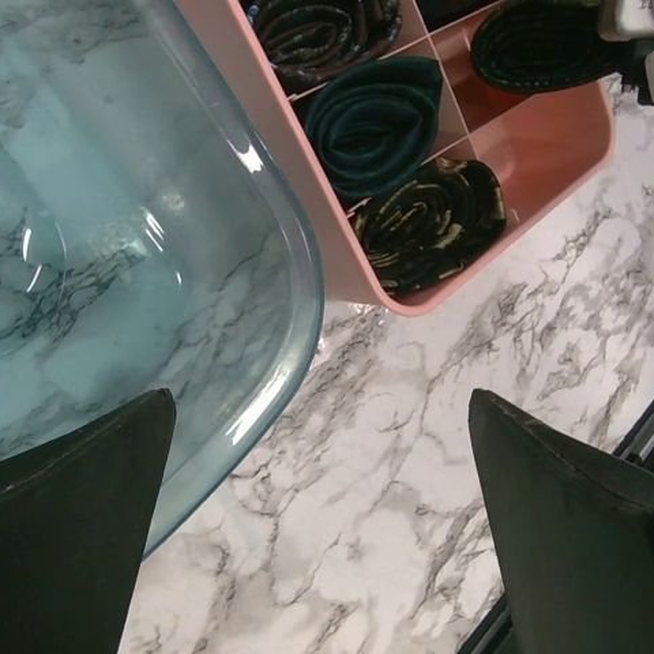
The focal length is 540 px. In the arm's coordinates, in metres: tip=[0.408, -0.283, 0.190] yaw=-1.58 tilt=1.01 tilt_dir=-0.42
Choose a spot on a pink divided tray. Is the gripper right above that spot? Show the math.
Pink divided tray: at (544, 143)
Going straight down, the gripper lands at: (166, 373)
Gap right in the image ≈ 0.267 m
Gap up in the image ≈ 0.164 m
Image right, in the arm's axes = (cos(yaw), sin(yaw)) = (cos(-1.58), sin(-1.58)) = (-0.009, -1.000)
Image up, in the arm's axes = (-sin(yaw), cos(yaw)) = (1.000, -0.009)
Move = gap right · image right + gap up · image up = 0.267 · (-0.009, -1.000) + 0.164 · (1.000, -0.009) = (0.162, -0.268) m
Target = tip + move = (0.408, -0.283) + (0.162, -0.268) = (0.570, -0.551) m
Length of the move = √(0.162² + (-0.268)²) = 0.313 m
Lined up (within 0.02 m)? 0.313 ≥ 0.02, so no
